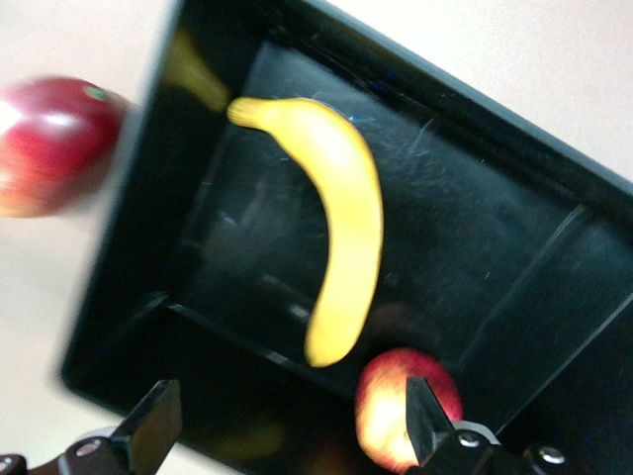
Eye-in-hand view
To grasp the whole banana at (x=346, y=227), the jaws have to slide right.
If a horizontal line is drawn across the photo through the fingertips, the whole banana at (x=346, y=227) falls above it.
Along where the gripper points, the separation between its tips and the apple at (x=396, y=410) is 8.2 cm.
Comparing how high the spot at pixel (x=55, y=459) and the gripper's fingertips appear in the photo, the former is lower.
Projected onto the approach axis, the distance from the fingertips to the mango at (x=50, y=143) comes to 6.4 cm.
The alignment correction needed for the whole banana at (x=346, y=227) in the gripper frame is 2.6 cm right and 6.5 cm up.
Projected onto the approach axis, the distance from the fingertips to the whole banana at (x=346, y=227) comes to 7.2 cm.
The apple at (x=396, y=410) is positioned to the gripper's right.
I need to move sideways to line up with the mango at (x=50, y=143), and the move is 14.4 cm left.
